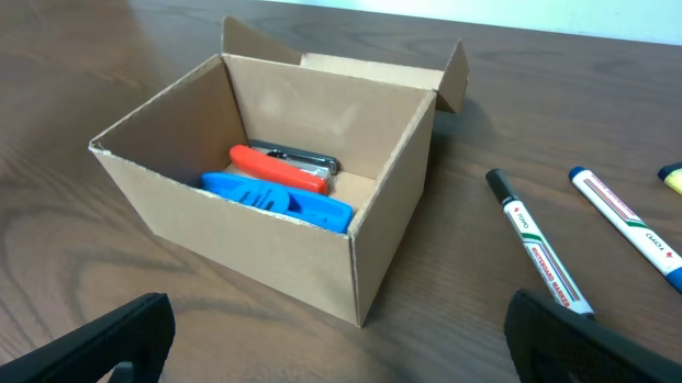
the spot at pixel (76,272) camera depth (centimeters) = 27.4
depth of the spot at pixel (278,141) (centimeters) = 34.0
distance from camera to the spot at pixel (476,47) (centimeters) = 48.8
